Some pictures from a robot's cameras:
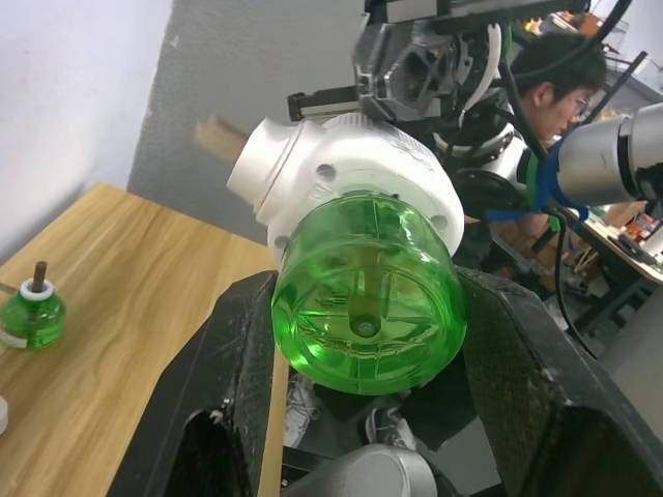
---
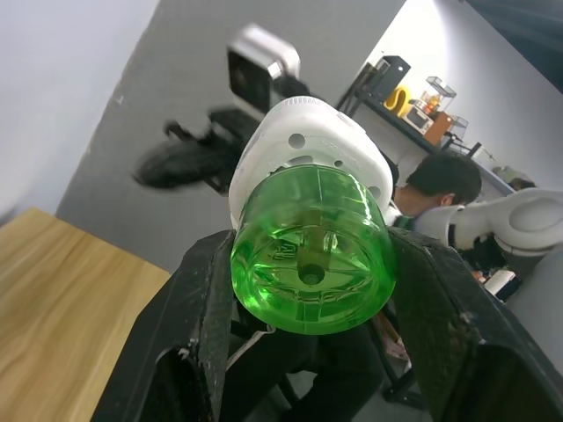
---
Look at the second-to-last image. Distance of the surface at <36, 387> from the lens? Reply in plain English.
Depth: 30.1 centimeters.
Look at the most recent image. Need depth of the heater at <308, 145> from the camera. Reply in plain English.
Maybe 12.3 centimeters.
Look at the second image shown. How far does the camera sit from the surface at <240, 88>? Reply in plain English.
It's roughly 24.4 centimeters from the lens.
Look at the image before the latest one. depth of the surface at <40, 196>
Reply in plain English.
The camera is 41.5 centimeters from the surface at <40, 196>.
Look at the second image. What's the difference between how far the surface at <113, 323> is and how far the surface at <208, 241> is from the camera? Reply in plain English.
34.4 centimeters more distance.
